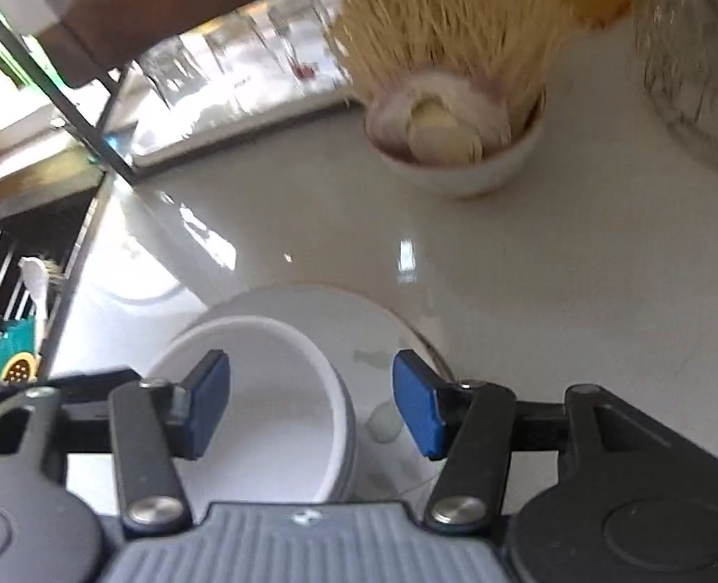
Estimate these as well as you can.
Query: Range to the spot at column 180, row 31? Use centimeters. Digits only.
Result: 41.9
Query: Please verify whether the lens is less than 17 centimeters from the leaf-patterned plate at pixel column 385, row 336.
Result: no
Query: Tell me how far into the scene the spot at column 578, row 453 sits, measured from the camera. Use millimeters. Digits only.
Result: 72
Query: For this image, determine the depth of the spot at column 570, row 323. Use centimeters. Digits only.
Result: 27.7
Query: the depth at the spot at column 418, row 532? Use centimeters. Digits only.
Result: 5.6
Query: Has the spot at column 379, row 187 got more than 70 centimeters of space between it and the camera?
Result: no
